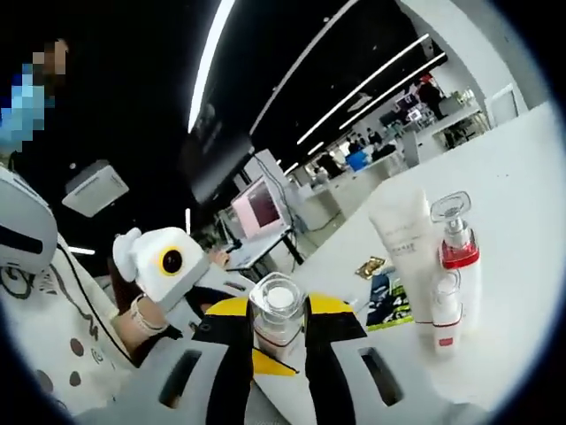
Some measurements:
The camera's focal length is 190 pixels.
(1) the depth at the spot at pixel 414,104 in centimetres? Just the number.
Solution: 301
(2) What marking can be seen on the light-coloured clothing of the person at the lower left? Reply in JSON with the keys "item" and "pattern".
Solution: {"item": "light-coloured clothing", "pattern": "dark spots"}
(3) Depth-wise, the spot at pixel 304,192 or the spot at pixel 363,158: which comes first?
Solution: spot at pixel 363,158
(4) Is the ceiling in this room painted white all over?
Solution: No, much of the ceiling is black.
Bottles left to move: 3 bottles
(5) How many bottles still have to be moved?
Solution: 3 bottles
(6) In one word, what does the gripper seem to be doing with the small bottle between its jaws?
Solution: Grasping
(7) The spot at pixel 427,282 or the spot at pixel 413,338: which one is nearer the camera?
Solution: spot at pixel 427,282
